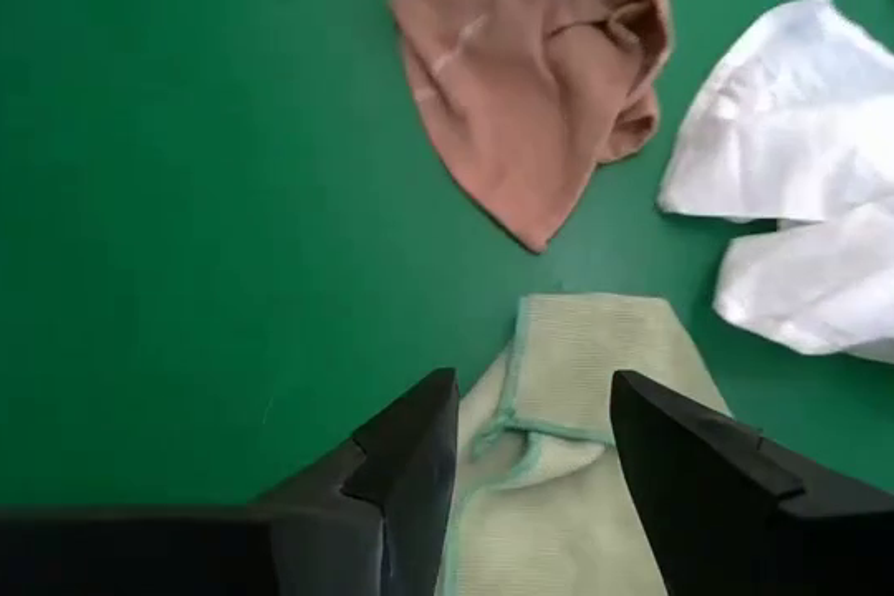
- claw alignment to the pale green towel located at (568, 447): right: 29mm / down: 108mm
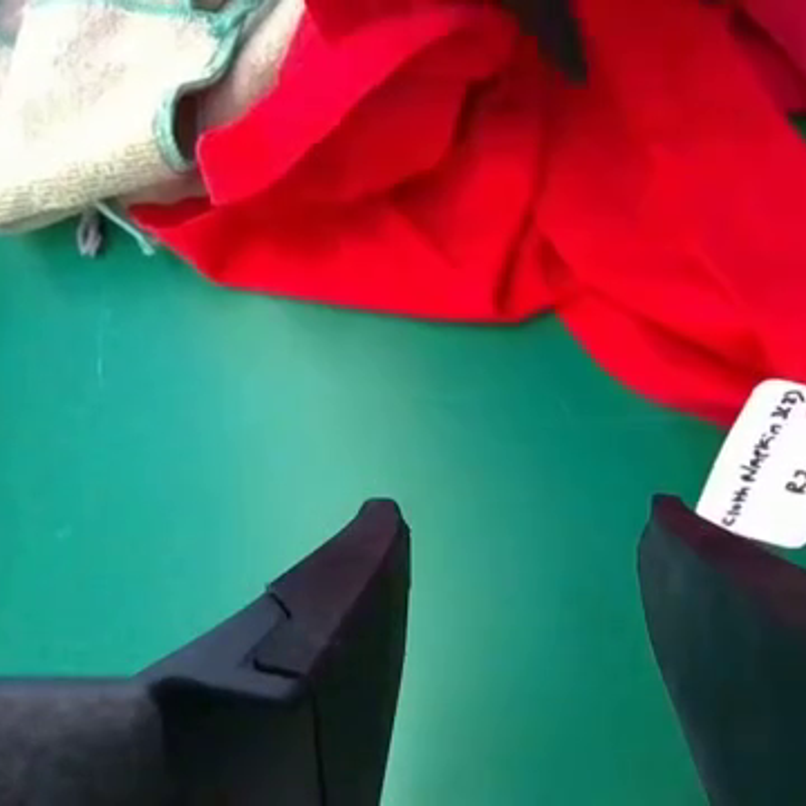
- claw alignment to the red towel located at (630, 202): right: 47mm / up: 39mm
